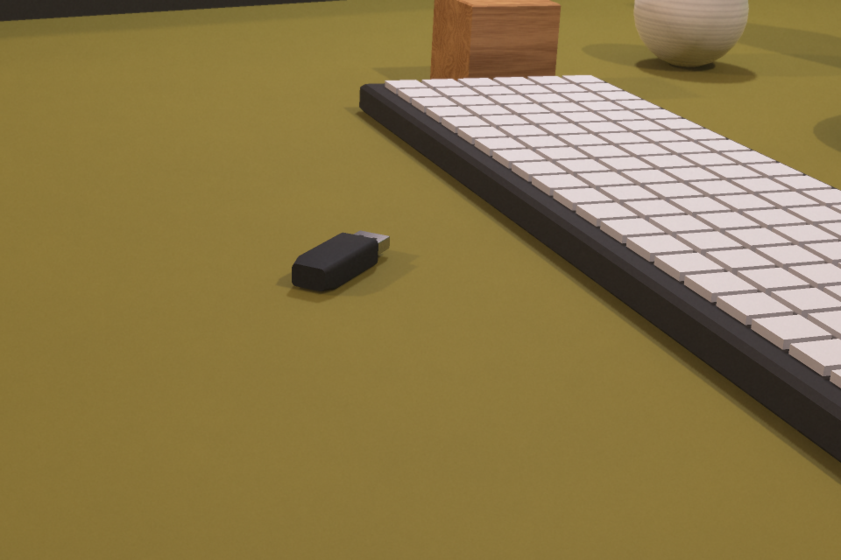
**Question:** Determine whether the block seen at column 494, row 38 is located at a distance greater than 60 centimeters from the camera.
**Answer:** yes

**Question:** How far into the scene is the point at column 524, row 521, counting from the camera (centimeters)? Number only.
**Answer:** 33.1

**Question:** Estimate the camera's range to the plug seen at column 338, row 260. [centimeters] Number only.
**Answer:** 46.7

